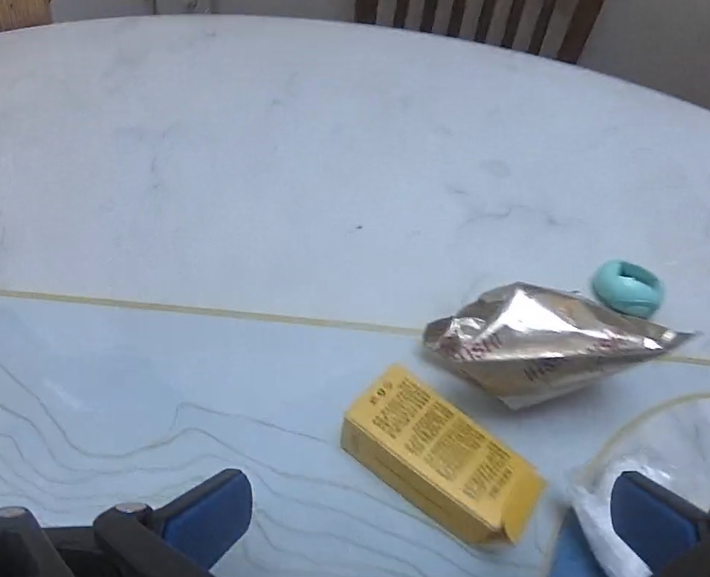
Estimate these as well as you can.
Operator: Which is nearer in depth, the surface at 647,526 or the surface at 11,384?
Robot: the surface at 647,526
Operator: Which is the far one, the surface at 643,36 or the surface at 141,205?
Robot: the surface at 643,36
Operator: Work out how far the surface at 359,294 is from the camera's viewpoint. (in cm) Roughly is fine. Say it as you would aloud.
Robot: twenty-seven centimetres
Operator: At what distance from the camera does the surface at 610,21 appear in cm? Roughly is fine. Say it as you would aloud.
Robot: one hundred centimetres
